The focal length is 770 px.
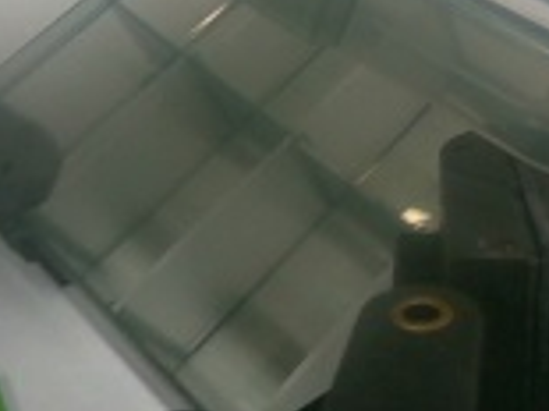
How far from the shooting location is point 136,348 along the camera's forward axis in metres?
0.244

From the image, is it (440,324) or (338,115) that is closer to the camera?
(440,324)

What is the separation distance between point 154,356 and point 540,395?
0.173 meters

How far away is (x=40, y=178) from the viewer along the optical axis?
0.738 feet

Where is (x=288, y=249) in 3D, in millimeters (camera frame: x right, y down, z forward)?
(5, 13, 234)

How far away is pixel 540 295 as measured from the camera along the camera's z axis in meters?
0.077

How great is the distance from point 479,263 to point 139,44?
0.191 metres

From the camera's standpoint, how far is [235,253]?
8.63 inches

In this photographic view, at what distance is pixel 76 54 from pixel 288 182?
0.088 metres

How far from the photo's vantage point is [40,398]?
247 mm

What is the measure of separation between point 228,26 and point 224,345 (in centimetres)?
9.5

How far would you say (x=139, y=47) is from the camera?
249mm

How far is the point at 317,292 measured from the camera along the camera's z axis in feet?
0.754

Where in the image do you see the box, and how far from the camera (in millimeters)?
[270,175], 211 millimeters

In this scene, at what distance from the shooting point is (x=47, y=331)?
0.257 m

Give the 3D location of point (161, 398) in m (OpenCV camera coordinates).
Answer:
(-0.030, 0.055, 0.234)
